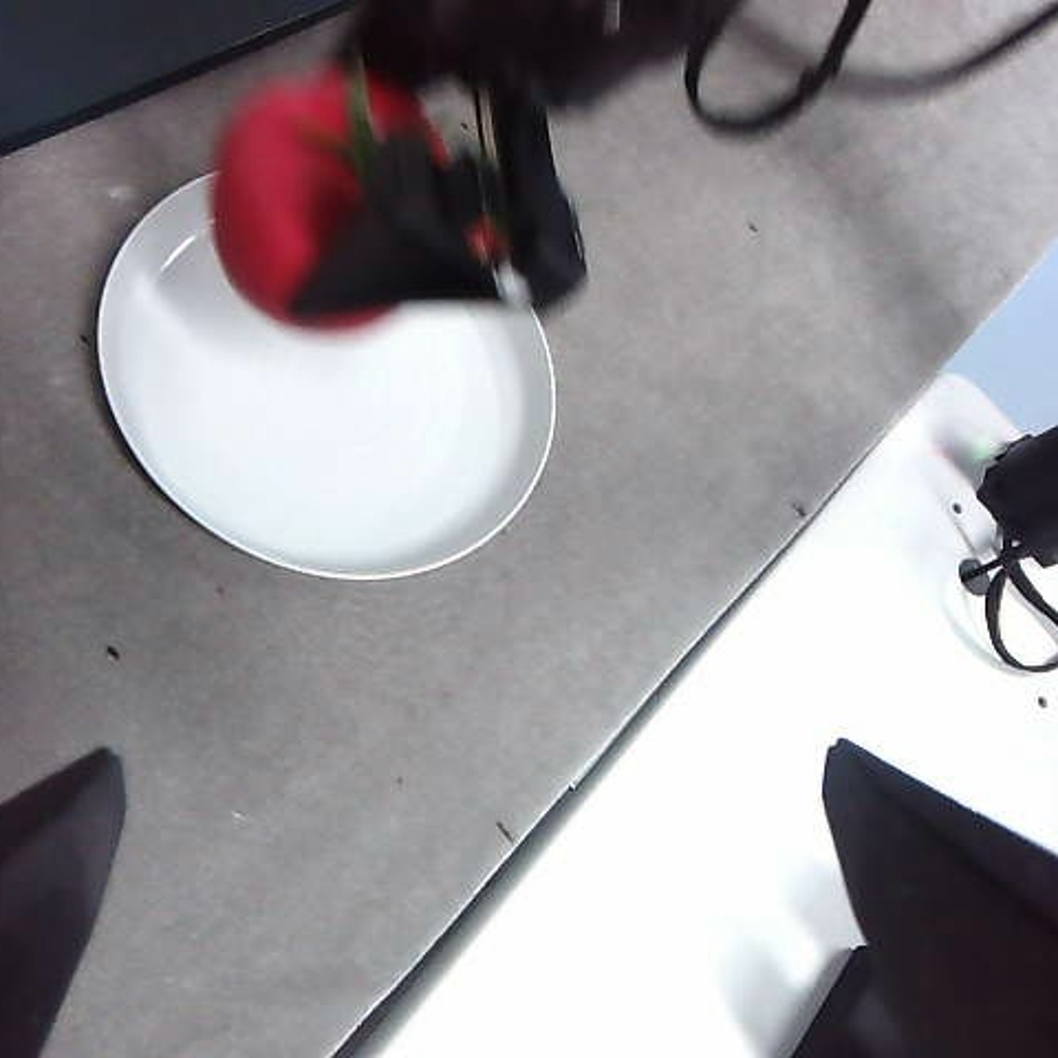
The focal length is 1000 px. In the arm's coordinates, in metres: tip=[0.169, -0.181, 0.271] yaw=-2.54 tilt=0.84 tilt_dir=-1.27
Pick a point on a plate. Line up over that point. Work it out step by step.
Plate: pixel (369, 452)
Where the gripper would land: (245, 915)
Error right in the picture ~ 0.031 m
Error up in the picture ~ 0.176 m
Picture right, in the arm's axes = (cos(yaw), sin(yaw)) = (cos(-2.54), sin(-2.54)) = (-0.824, -0.566)
Picture up, in the arm's axes = (-sin(yaw), cos(yaw)) = (0.566, -0.824)
Move = error right * picture right + error up * picture up = 0.031 * (-0.824, -0.566) + 0.176 * (0.566, -0.824) = (0.074, -0.163) m
New position = tip + move = (0.169, -0.181) + (0.074, -0.163) = (0.243, -0.344) m
Distance to move = sqrt(0.074**2 + (-0.163)**2) = 0.179 m
Lined up to begin with (within 0.02 m)? 0.179 >= 0.02, so no
